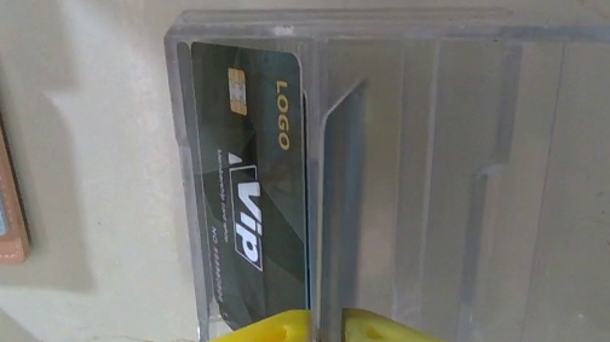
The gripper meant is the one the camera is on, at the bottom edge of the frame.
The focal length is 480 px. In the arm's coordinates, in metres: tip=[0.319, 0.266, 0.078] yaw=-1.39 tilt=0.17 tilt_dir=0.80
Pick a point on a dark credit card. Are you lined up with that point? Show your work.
Dark credit card: pixel (246, 87)
Where the gripper would land: (346, 208)
Error right in the image: about -0.022 m
Error up in the image: about 0.044 m
Image right, in the arm's axes = (cos(yaw), sin(yaw)) = (cos(-1.39), sin(-1.39)) = (0.180, -0.984)
Image up, in the arm's axes = (-sin(yaw), cos(yaw)) = (0.984, 0.180)
Move = error right * image right + error up * image up = -0.022 * (0.180, -0.984) + 0.044 * (0.984, 0.180) = (0.039, 0.030) m
New position = tip + move = (0.319, 0.266) + (0.039, 0.030) = (0.358, 0.296) m
Distance to move = sqrt(0.039^2 + 0.030^2) = 0.049 m
Lined up (within 0.02 m)? 0.049 >= 0.02, so no
